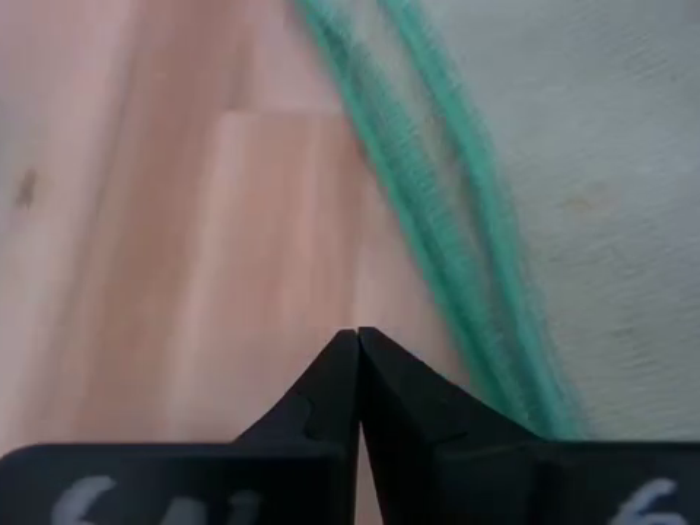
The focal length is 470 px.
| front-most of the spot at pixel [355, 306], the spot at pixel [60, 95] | the spot at pixel [355, 306] |
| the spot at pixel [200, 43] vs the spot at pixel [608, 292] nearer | the spot at pixel [608, 292] |
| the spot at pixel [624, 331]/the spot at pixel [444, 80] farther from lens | the spot at pixel [444, 80] |
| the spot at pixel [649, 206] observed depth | 12 cm |
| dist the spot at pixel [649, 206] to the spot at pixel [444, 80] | 6 cm |
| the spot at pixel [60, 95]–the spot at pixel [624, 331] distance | 17 cm |
